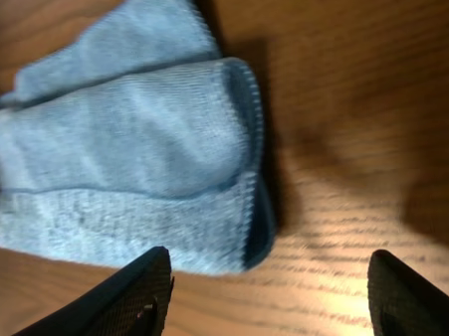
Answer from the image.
Only counting the approach direction, the blue cloth at (116,143) is forward of the fingertip plane by 7.9 cm.
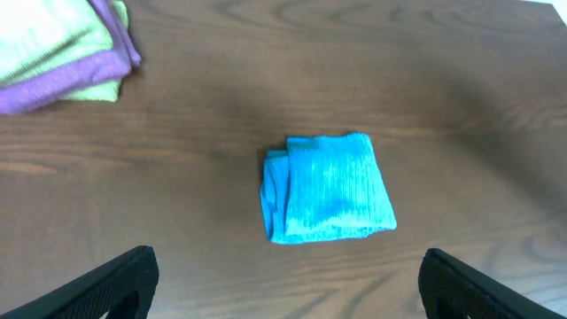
Only counting the approach direction, the blue cloth at (323,196) is forward of the fingertip plane by 21.6 cm.
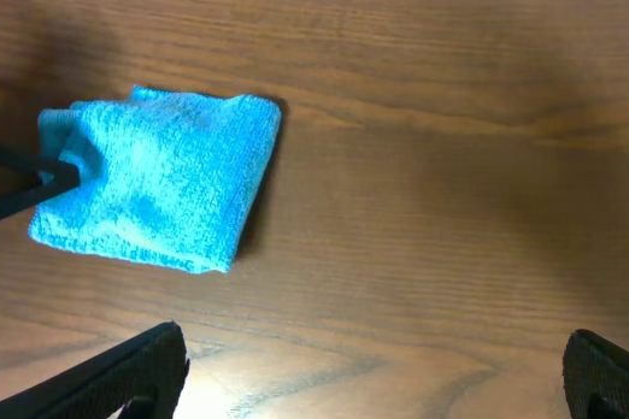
Only counting the approach direction, the blue cloth at (166,149) is forward of the fingertip plane by 18.8 cm.
